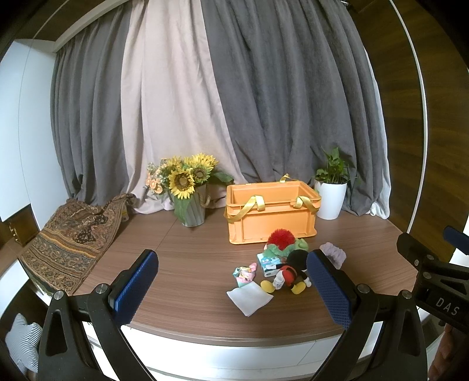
(1) I'm curious how wide the red pompom is.
Solution: 65 mm
(2) Which has the larger distance to the camera, the lilac scrunchie or the green plush at column 298, row 245?
Solution: The green plush
(3) The green plant and the white folded cloth at column 250, row 297: which of them is farther from the lens?
Solution: The green plant
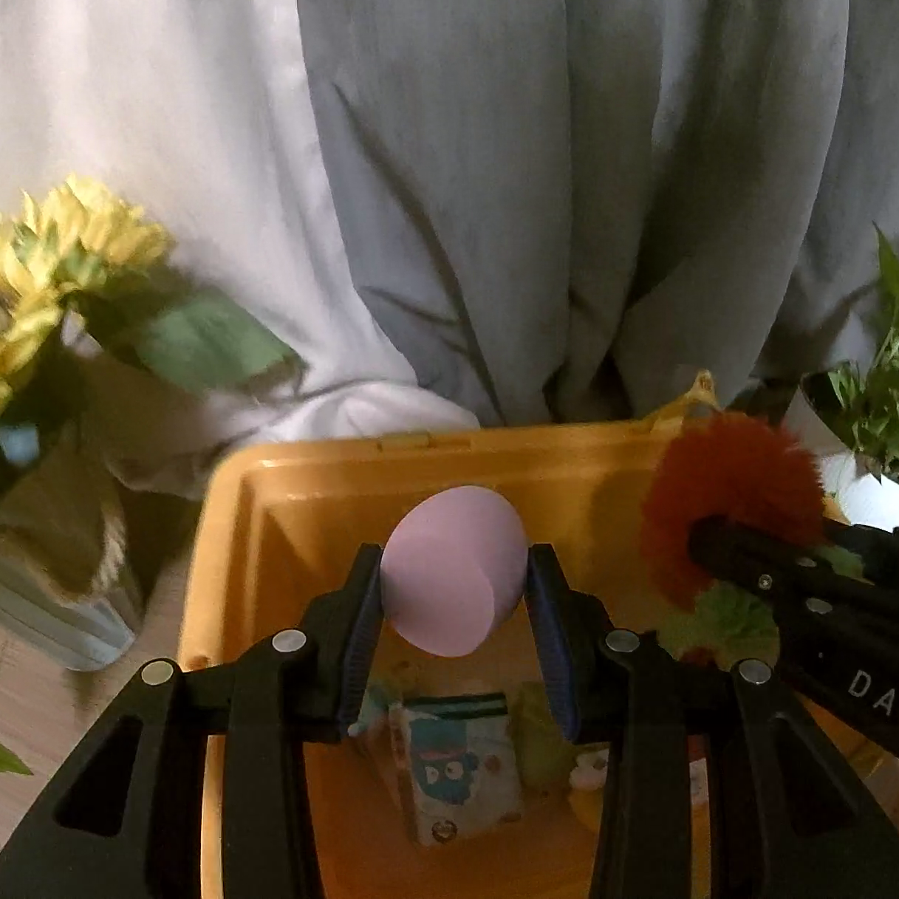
(4) I'm curious how wide the pink egg-shaped sponge is.
Solution: 43 mm
(5) Which has the larger distance to the camera, the pink egg-shaped sponge or the open yellow bin?
Solution: The open yellow bin
